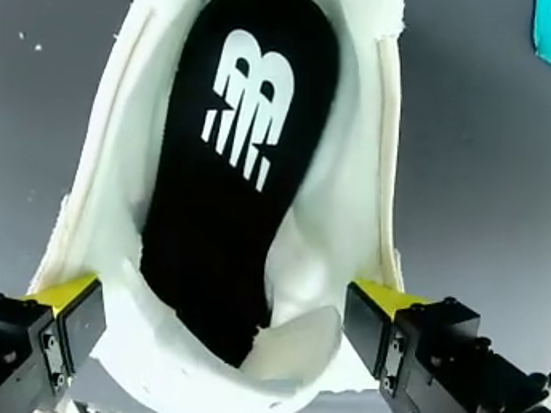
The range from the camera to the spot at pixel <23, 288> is 203 millimeters.
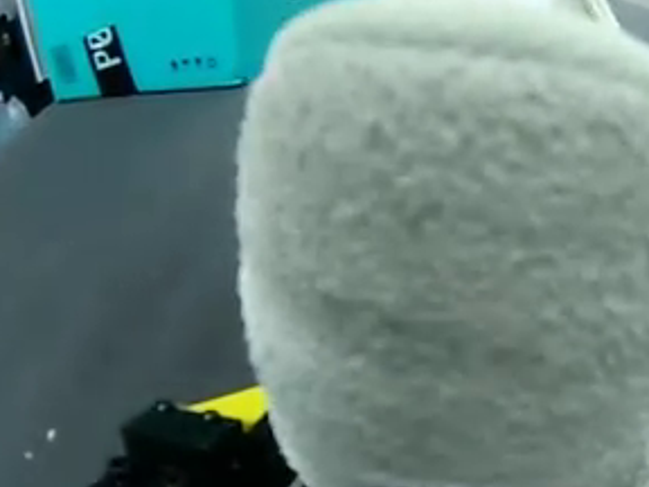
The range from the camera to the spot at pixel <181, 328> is 179 millimeters.
